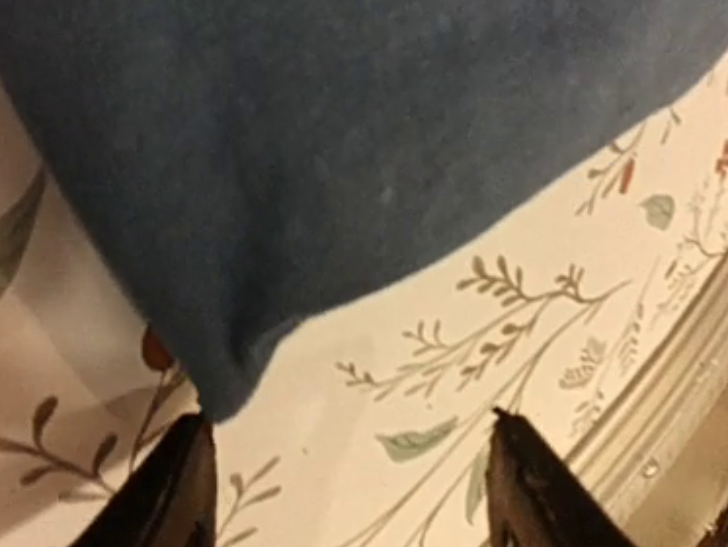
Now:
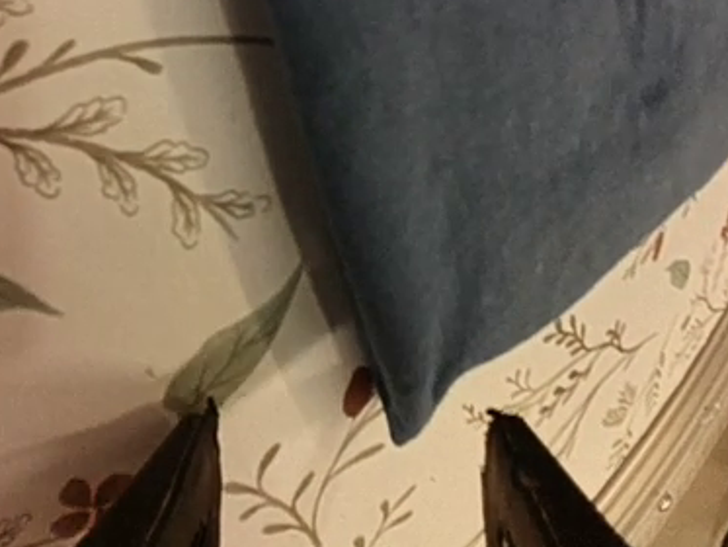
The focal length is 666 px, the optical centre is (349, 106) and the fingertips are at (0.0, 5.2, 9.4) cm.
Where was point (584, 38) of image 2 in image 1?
out of view
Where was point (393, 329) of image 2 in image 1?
[122, 264]
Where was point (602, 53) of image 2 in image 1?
out of view
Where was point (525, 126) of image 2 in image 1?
out of view
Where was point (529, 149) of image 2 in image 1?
[360, 26]
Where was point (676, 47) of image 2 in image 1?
out of view
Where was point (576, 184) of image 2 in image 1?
[446, 80]
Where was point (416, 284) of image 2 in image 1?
[150, 205]
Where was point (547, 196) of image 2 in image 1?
[394, 94]
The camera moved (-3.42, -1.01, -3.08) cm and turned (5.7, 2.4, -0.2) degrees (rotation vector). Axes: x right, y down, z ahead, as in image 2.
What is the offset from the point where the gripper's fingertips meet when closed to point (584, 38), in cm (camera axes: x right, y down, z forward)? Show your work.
Match in image 1: out of view, so can't triangulate
Depth by eye ≈ 12.7 cm
Right of the camera ≈ 4.7 cm
Down from the camera ≈ -1.4 cm
From the fingertips = (right, down, depth) - fingertips = (4.7, -1.4, 12.7) - (0.0, 5.2, 9.4) = (4.7, -6.6, 3.3) cm
If I closed now, would that point be between the fingertips? no
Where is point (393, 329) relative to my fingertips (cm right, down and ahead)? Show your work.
Match in image 1: (122, 264)
Lens distortion: large, but it mostly cancels out here
Without the rotation = (122, 264) rotated by (-5.7, -2.4, 0.2) degrees = (82, 338)
Parallax in x = 82 - 393 = -311 px
Pixels from centre = 82 - 349 = -267 px
Depth = (focal length × move right - pixels from centre × move ahead) / parallax = (666 × (-3.42) - (-267) × (-3.08)) / (-311) = (-2277.72 - 822.36) / (-311) = -3100.08 / (-311) = 10.0 cm
Right of the camera ≈ 0.7 cm
Down from the camera ≈ 3.5 cm
From the fingertips = (right, down, depth) - fingertips = (0.7, 3.5, 10.0) - (0.0, 5.2, 9.4) = (0.7, -1.7, 0.6) cm
If I closed now, would that point be between the fingertips? maybe
